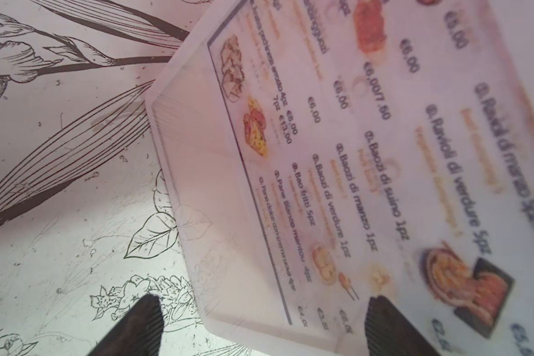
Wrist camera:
Aligning the claw with the Special Menu sheet at (x=410, y=204) in the gripper's own frame takes 4.1 centimetres right and 3.4 centimetres up.
Only counting the approach direction, the Special Menu sheet at (x=410, y=204) is forward of the fingertip plane by 0.7 centimetres.
